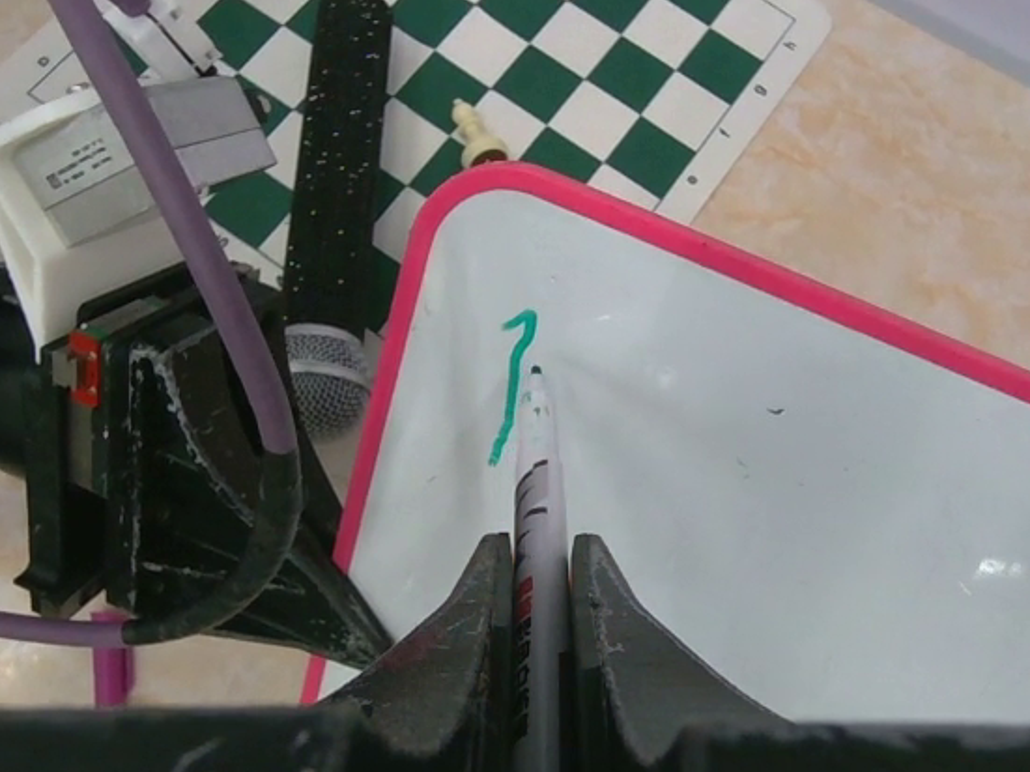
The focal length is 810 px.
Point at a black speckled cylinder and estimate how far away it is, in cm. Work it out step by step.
Position in the image: (326, 279)
Edges: (299, 156), (379, 163)
Size in the image = √((379 − 299)² + (163 − 156)²) = 80 px
True size ≈ 3.8 cm
Depth = focal length × true size / size in the image = 810 × 3.8 / 80 = 38.5 cm
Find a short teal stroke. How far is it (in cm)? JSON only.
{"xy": [524, 320], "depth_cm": 20.2}
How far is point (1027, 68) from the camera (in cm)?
48.7
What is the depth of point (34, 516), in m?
0.222
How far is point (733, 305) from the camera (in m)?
0.189
